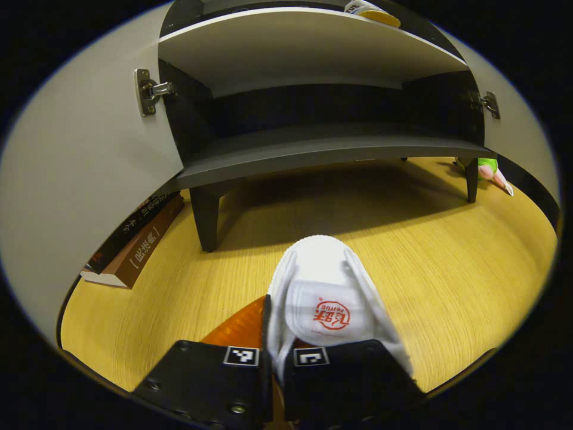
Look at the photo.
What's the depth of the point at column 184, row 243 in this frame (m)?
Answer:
Roughly 0.281 m from the viewpoint.
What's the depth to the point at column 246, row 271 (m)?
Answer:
The depth is 0.212 m.
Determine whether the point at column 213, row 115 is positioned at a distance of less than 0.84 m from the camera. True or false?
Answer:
True.
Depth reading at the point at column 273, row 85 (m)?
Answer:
I'd estimate 0.314 m.
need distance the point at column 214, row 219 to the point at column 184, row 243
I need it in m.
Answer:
0.087 m
